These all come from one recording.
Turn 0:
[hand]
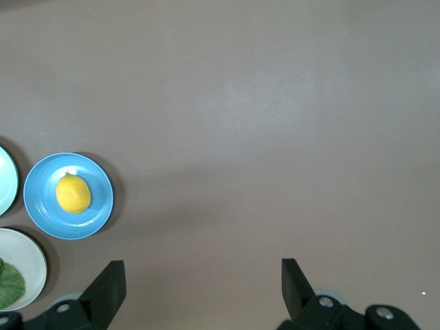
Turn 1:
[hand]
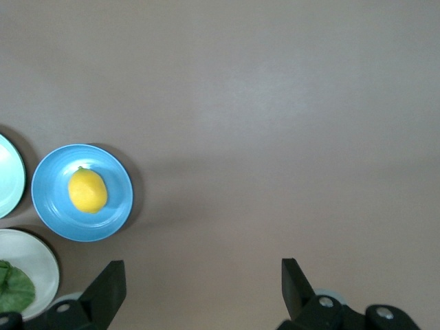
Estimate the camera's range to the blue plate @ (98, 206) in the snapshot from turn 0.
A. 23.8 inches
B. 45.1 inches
A. 23.8 inches
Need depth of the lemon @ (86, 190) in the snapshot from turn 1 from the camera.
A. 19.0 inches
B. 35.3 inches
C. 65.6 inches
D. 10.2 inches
A. 19.0 inches
